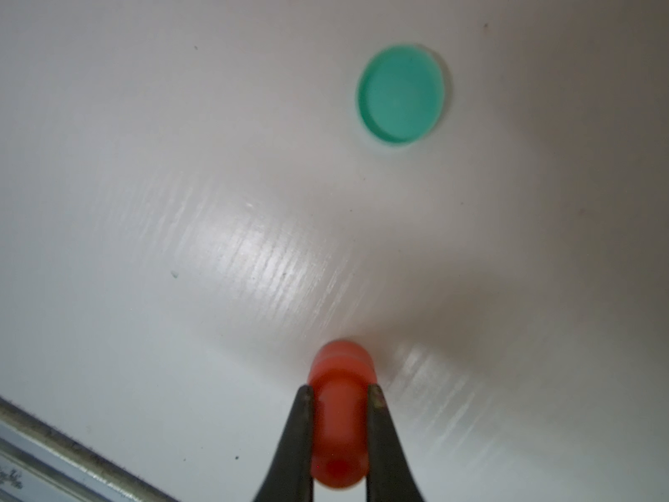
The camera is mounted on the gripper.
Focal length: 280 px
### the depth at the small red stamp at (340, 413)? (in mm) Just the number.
77

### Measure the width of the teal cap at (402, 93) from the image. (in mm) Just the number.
28

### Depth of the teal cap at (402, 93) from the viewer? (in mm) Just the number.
89

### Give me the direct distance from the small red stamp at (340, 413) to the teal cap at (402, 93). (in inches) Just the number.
3.6

